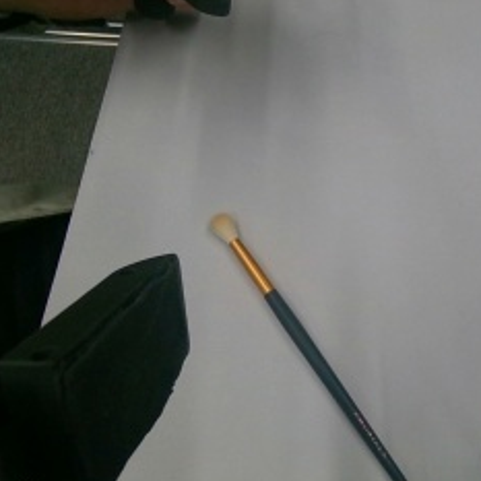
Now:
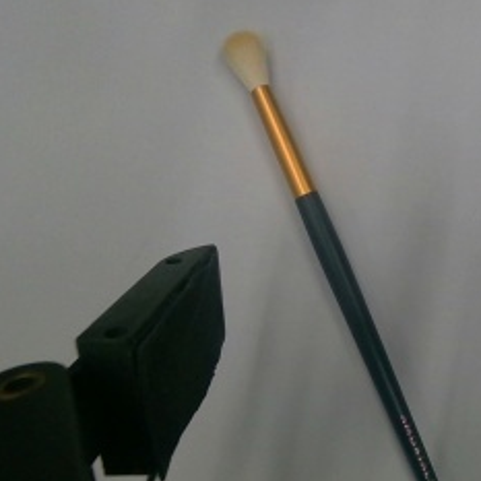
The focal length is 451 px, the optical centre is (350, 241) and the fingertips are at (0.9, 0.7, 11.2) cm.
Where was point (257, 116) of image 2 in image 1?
[234, 256]
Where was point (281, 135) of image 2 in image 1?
[250, 262]
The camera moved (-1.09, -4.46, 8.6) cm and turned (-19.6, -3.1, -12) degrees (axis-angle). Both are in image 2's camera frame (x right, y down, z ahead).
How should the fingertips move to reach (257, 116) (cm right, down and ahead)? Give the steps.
Match in image 1: (234, 256)
Lens distortion: small
Without the rotation = (234, 256) rotated by (19.6, 3.1, 12) degrees = (270, 75)
Shift in y = 75 − 116 = -41 px
Pixels from centre = 75 − 241 = -166 px
Depth = (focal length × move down − pixels from centre × move ahead) ÷ shift = (451 × (-4.46) − (-166) × 8.6) ÷ (-41) = (-2011.46 − (-1427.6)) ÷ (-41) = -583.86 ÷ (-41) = 14.2 cm
Right of the camera = (x − centre x) × depth ÷ focal length = (257 − 350) × 14.2 ÷ 451 = -2.9 cm
Down from the camera = (y − centre y) × depth ÷ focal length = (116 − 241) × 14.2 ÷ 451 = -3.9 cm
Offset = (right, down, depth) − fingertips = (-2.9, -3.9, 14.2) − (0.9, 0.7, 11.2) = (-3.8, -4.6, 3.0) cm
Between the fingers? no
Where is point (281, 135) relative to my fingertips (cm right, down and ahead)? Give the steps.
Match in image 1: (250, 262)
Lens distortion: small
Without the rotation = (250, 262) rotated by (19.6, 3.1, 12) degrees = (285, 85)
Shift in y = 85 − 135 = -50 px
Pixels from centre = 85 − 241 = -156 px
Depth = (focal length × move down − pixels from centre × move ahead) ÷ shift = (451 × (-4.46) − (-156) × 8.6) ÷ (-50) = (-2011.46 − (-1341.6)) ÷ (-50) = -669.86 ÷ (-50) = 13.4 cm
Right of the camera = (x − centre x) × depth ÷ focal length = (281 − 350) × 13.4 ÷ 451 = -2.1 cm
Down from the camera = (y − centre y) × depth ÷ focal length = (135 − 241) × 13.4 ÷ 451 = -3.1 cm
Offset = (right, down, depth) − fingertips = (-2.1, -3.1, 13.4) − (0.9, 0.7, 11.2) = (-3.0, -3.8, 2.2) cm
Between the fingers? no
